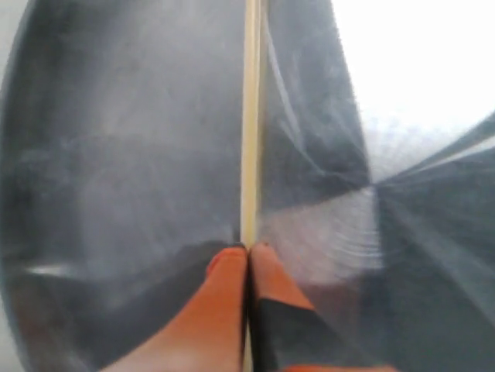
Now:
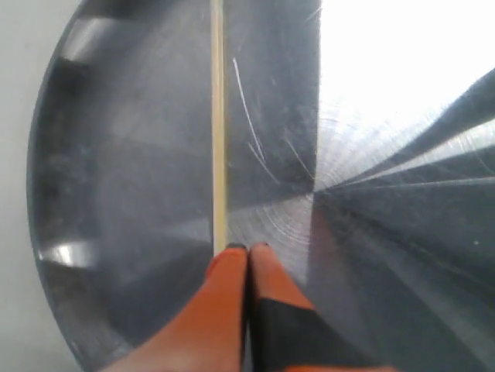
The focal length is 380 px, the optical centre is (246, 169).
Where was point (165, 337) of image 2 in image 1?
on the gripper
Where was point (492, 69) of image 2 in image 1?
out of view
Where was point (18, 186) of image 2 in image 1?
out of view
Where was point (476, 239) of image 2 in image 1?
out of view
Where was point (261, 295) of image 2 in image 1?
on the gripper
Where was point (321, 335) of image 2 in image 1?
on the gripper
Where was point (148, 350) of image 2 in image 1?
on the gripper
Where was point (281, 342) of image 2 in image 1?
on the gripper
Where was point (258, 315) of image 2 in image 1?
on the gripper
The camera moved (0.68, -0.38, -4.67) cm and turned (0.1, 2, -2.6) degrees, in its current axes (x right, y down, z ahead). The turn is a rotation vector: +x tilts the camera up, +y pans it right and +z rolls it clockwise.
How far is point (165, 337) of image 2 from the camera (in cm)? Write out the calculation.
Same point in image 1: it moves with the camera, so can't triangulate
Depth ≈ 6.8 cm
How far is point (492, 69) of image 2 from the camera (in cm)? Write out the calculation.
Same point in image 1: out of view, so can't triangulate
Depth ≈ 15.7 cm
